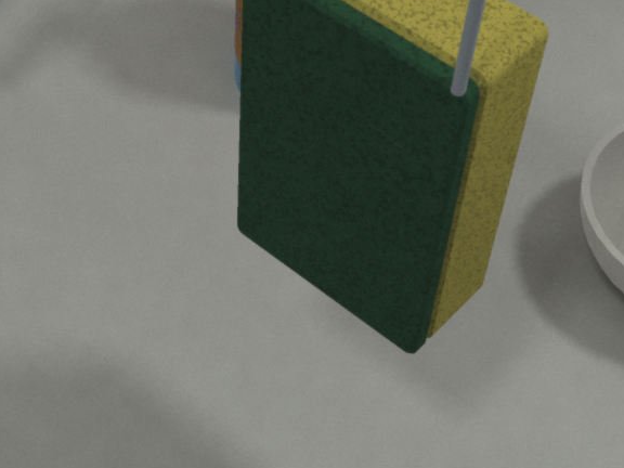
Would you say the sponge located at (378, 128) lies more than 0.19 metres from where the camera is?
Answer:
Yes.
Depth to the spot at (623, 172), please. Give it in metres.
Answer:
0.513
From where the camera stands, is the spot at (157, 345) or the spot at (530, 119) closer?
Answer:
spot at (157, 345)
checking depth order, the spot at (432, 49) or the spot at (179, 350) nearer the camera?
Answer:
spot at (432, 49)
